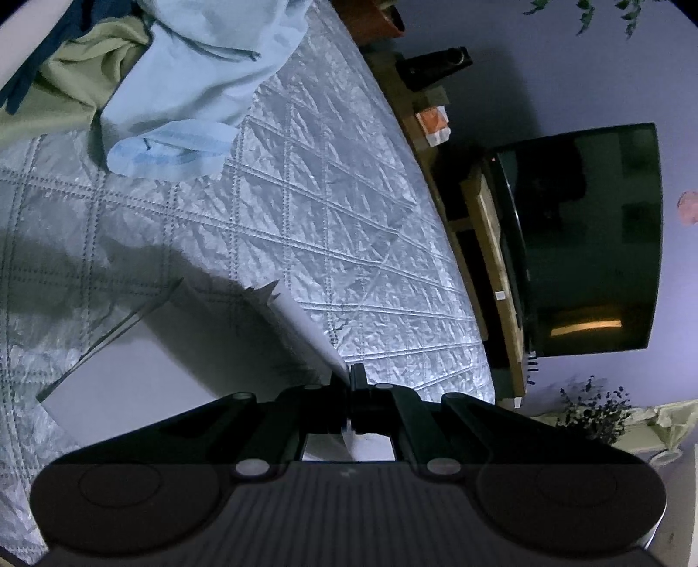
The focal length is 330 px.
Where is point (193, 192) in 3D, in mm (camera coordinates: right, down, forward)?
(-101, -71, 194)

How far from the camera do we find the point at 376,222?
0.38 meters

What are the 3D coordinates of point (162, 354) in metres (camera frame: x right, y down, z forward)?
(-0.107, 0.032, 0.169)

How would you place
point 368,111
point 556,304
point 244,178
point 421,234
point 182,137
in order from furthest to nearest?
1. point 556,304
2. point 421,234
3. point 368,111
4. point 244,178
5. point 182,137

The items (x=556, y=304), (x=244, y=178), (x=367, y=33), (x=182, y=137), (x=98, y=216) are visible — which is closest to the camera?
(x=98, y=216)

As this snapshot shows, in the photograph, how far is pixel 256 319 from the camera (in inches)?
9.02

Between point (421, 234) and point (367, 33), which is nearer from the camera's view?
point (421, 234)

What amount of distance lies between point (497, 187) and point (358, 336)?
945 millimetres

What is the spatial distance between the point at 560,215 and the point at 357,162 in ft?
3.15

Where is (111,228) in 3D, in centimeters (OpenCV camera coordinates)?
(-13.2, -4.1, 14.8)

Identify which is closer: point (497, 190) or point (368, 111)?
point (368, 111)

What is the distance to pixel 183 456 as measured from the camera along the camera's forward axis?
0.06 metres

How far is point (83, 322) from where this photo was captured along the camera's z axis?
13.2 cm

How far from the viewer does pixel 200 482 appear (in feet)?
0.17

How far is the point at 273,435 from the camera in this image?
7.4 cm

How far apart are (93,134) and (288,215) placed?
6.69 inches

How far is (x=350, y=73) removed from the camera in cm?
37.5

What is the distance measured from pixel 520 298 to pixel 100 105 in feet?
4.71

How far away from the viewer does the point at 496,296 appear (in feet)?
3.72

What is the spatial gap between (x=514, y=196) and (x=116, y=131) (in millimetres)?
1151

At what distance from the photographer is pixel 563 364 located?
65.52 inches

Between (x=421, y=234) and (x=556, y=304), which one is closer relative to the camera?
(x=421, y=234)

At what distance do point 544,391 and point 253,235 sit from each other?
2286mm
